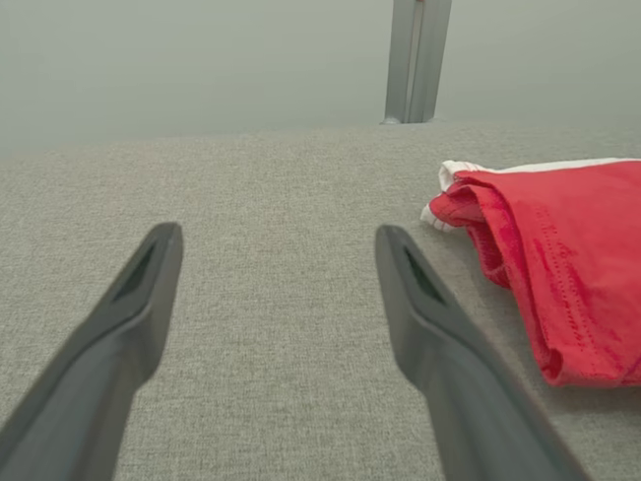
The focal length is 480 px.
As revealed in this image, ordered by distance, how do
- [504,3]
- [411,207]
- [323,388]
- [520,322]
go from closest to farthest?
[323,388] → [520,322] → [411,207] → [504,3]

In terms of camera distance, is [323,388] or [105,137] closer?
[323,388]

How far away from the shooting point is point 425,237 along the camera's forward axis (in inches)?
11.95

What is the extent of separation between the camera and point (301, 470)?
0.195 m

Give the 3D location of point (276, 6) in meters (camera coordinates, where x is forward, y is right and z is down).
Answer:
(0.649, -0.060, -0.329)

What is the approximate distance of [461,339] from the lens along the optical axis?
0.262 ft

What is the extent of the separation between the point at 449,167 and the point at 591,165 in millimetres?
82

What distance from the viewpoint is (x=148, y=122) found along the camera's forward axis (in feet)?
2.403

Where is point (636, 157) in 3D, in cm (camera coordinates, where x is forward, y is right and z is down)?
(39.2, 24.4, -6.5)

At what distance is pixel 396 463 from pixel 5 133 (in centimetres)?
79.4

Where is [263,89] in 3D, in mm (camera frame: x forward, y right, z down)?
(720, -86, -234)

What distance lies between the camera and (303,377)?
226 mm

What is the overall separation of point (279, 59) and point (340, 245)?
487 mm

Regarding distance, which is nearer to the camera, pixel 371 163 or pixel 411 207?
pixel 411 207

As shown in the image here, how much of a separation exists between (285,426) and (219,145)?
0.928 feet

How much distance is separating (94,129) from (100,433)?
775 mm

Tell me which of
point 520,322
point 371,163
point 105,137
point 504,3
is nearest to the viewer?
point 520,322

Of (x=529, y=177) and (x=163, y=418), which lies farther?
(x=529, y=177)

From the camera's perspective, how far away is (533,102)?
0.768 metres

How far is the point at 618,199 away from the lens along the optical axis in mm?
260

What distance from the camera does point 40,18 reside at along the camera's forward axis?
61.9 centimetres

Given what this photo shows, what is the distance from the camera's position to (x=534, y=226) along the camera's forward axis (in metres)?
0.230

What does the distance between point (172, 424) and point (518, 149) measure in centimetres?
33.8
